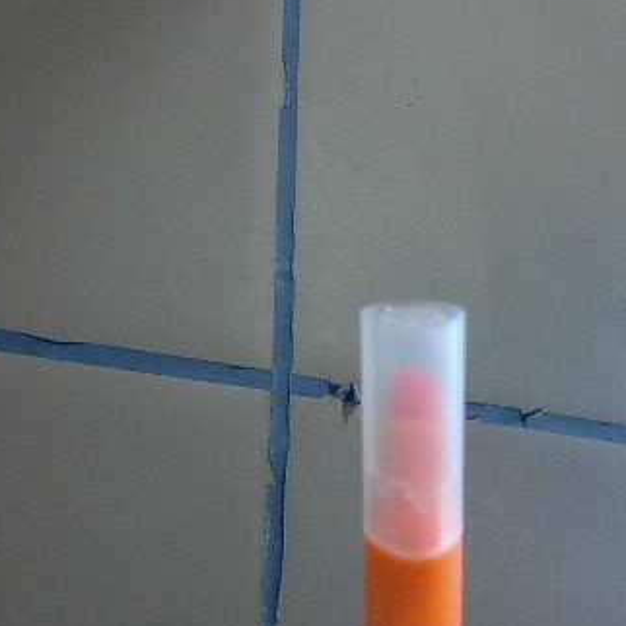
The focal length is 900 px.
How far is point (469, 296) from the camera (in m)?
0.477
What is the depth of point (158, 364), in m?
0.393
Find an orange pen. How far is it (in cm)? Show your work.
Pixel: (411, 341)
Opposite edges: (364, 509), (461, 509)
Span in pixels = 461 - 364 = 97 px
Physical span ≈ 1.5 cm
Distance = focal length × physical span / span in pixels = 900 × 1.5 / 97 = 13.9 cm
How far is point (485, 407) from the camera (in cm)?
44.5
